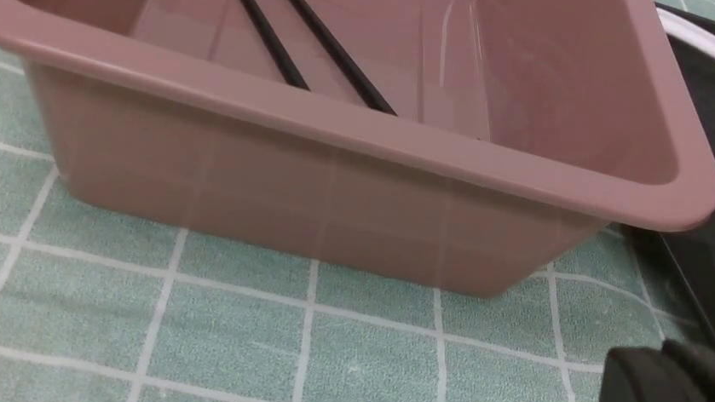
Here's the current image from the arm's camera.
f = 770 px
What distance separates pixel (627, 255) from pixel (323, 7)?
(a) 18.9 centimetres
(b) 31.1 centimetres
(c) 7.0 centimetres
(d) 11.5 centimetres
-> a
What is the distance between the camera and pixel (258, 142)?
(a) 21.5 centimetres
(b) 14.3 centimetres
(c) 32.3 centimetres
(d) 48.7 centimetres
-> a
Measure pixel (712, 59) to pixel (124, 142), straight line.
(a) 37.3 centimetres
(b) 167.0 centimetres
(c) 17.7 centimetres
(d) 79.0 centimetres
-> a
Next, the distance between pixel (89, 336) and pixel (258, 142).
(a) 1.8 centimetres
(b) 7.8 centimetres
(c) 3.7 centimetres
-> b
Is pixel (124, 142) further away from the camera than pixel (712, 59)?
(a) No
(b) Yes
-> a
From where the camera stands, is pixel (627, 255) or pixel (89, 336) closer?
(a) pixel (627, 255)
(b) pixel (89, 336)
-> b
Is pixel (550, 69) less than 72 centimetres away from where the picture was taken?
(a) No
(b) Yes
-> b
